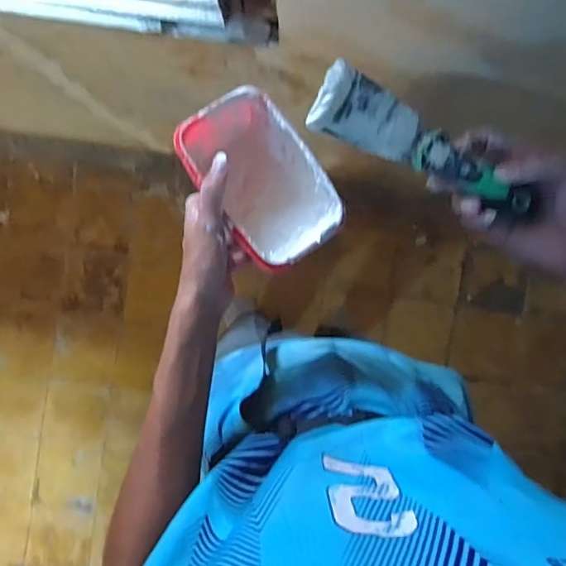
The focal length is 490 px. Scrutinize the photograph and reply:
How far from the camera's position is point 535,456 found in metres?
1.636

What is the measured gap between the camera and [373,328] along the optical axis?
5.127ft

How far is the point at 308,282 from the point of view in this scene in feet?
5.106

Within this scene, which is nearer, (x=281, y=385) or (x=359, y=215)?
(x=281, y=385)

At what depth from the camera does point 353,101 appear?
1.202ft

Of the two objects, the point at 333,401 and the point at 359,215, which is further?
the point at 359,215

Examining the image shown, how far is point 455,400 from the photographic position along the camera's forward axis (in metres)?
0.596

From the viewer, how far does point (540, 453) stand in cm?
162.5

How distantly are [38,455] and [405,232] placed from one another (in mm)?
1378

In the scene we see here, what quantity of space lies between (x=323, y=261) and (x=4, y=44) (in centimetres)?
99.5

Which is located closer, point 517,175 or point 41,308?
point 517,175

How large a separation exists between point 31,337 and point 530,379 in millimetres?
1633

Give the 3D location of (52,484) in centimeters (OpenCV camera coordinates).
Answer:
(-74.5, 65.1, 159.2)

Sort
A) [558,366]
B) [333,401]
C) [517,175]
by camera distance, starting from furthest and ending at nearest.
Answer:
1. [558,366]
2. [333,401]
3. [517,175]

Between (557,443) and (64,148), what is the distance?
6.011ft

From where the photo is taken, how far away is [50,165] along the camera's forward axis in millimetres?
1570

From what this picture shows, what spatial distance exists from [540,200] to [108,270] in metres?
1.422

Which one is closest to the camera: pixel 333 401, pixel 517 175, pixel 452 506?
pixel 452 506

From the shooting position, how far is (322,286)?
1560mm

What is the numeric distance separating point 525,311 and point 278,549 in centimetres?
149.9

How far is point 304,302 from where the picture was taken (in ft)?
5.119

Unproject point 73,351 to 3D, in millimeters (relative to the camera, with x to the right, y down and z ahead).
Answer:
(-682, 222, 1602)

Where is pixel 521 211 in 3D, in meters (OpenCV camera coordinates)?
(0.194, -0.058, 0.400)
